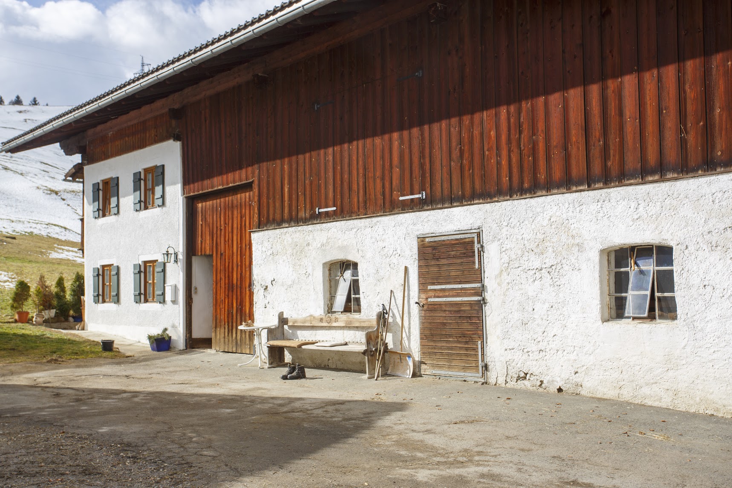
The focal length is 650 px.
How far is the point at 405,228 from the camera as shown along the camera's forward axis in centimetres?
955

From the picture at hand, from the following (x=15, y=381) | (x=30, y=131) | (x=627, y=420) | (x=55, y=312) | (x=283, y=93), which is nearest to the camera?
(x=627, y=420)

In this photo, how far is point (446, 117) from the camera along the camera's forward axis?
30.0 ft

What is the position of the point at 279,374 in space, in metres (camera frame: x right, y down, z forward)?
(-1.35, 2.05, 10.23)

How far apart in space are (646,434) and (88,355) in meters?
10.7

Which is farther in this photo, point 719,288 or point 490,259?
point 490,259

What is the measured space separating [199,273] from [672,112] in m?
10.2

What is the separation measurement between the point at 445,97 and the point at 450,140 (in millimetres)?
627

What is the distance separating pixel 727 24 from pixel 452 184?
3.71m

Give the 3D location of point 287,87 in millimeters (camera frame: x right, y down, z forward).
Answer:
(-1391, -2789, 11602)

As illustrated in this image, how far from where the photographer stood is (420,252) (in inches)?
368

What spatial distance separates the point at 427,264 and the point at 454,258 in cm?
47

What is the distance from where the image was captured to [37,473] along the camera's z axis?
4562 millimetres

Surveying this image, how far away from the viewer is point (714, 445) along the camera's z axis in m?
5.41

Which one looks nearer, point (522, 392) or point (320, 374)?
point (522, 392)

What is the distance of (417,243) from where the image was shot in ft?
30.8

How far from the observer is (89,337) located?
15.7 m

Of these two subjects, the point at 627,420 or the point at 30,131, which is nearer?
the point at 627,420

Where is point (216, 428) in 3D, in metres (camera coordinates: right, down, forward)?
(-1.41, 1.74, 6.14)

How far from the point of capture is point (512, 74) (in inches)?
330

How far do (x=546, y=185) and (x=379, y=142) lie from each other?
297 centimetres

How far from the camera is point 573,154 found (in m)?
7.80

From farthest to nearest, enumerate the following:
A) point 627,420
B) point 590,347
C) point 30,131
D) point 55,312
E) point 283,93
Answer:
point 55,312, point 30,131, point 283,93, point 590,347, point 627,420
